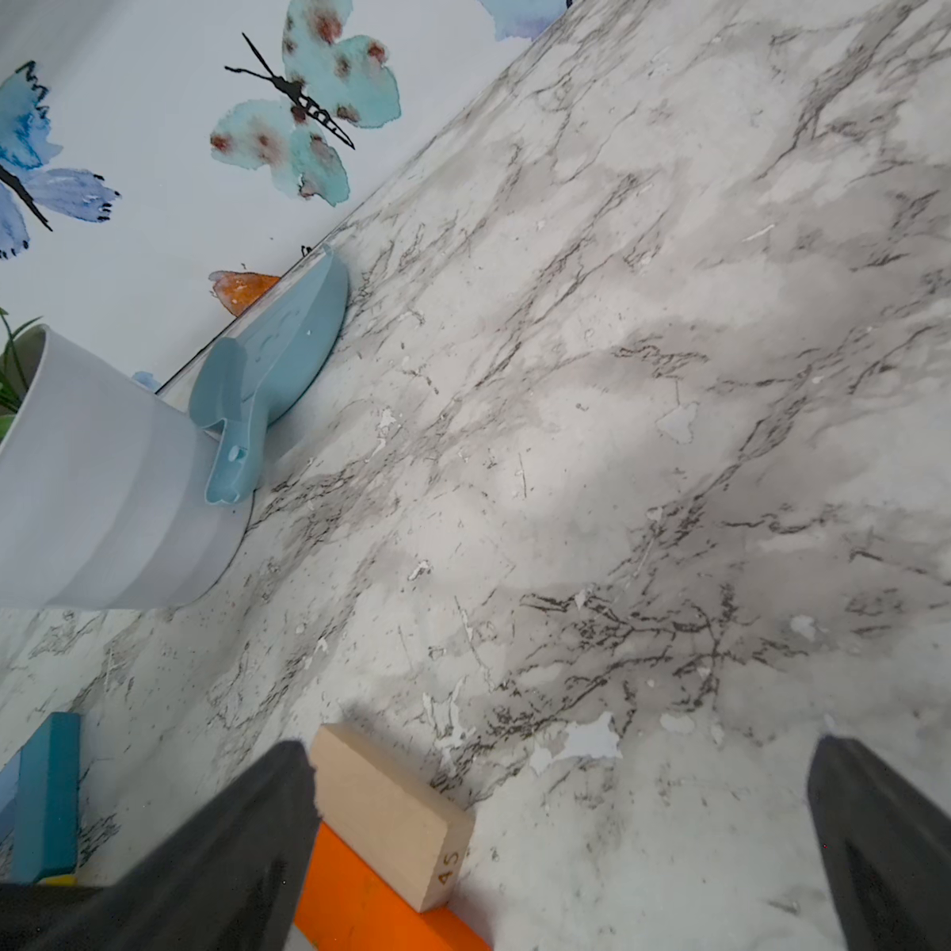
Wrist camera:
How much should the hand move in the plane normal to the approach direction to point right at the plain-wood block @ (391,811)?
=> Move 5.6 centimeters to the left and 9.2 centimeters down.
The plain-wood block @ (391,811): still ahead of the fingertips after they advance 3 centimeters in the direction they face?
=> Yep.
